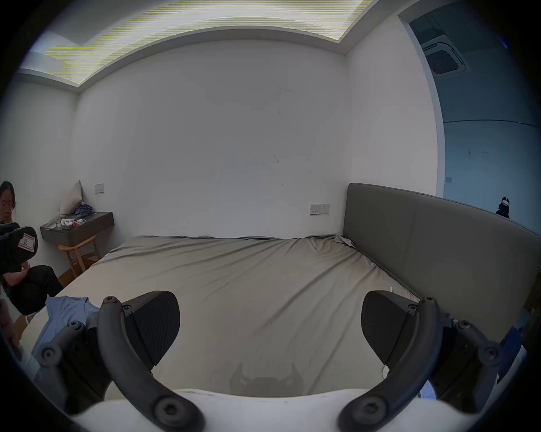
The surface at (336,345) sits 41.4 cm from the camera.
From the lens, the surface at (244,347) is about 41.8 cm away.
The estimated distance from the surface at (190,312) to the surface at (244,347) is 26.9 cm.
